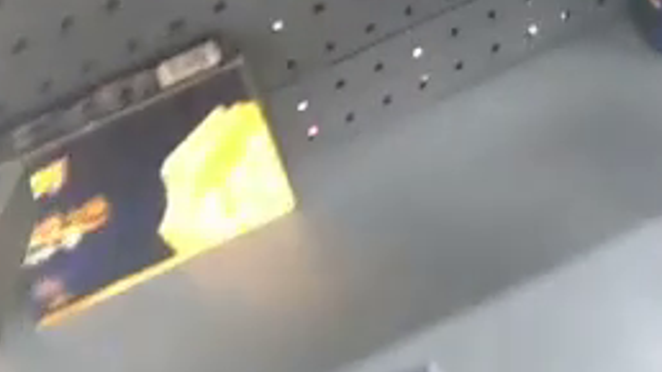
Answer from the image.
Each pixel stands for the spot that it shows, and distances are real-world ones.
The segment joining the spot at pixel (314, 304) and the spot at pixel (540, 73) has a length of 209mm.
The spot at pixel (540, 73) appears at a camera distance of 523mm.
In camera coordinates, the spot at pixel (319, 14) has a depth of 456mm.
